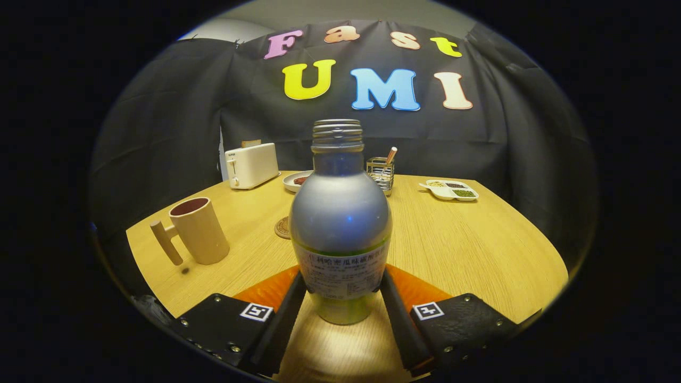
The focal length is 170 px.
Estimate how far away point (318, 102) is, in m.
0.730
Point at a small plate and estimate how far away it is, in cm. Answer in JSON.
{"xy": [289, 185], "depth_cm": 48.8}
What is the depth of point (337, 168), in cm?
8.6
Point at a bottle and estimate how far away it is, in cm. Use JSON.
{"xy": [339, 216], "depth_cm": 8.0}
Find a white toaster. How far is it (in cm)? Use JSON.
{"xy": [251, 164], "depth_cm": 55.2}
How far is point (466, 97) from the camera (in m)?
0.527
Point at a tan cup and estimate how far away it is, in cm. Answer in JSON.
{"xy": [197, 227], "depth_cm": 18.6}
